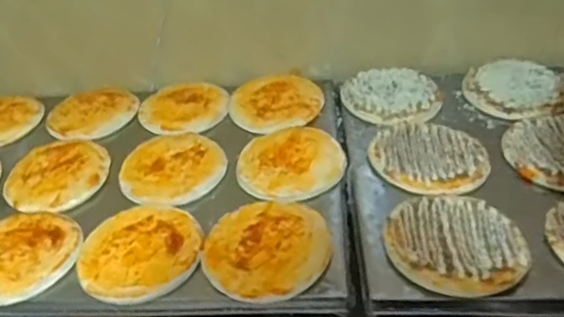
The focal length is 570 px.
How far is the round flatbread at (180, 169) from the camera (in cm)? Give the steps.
Edges: (120, 170), (226, 169)
Actual size ≈ 20.7 cm
Apparent size = √((226 − 120)² + (170 − 169)²) = 106 px
Distance = focal length × actual size / apparent size = 570 × 20.7 / 106 = 111.3 cm
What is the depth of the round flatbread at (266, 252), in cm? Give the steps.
Edges: (201, 252), (332, 251)
Actual size ≈ 20.7 cm
Apparent size = √((332 − 201)² + (252 − 251)²) = 131 px
Distance = focal length × actual size / apparent size = 570 × 20.7 / 131 = 90.1 cm
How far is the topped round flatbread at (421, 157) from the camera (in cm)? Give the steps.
Edges: (368, 157), (489, 157)
Actual size ≈ 21.9 cm
Apparent size = 489 − 368 = 121 px
Distance = focal length × actual size / apparent size = 570 × 21.9 / 121 = 103.2 cm
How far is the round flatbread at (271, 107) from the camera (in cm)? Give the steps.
Edges: (228, 113), (323, 91)
Actual size ≈ 21.2 cm
Apparent size = √((323 − 228)² + (113 − 91)²) = 98 px
Distance = focal length × actual size / apparent size = 570 × 21.2 / 98 = 123.3 cm
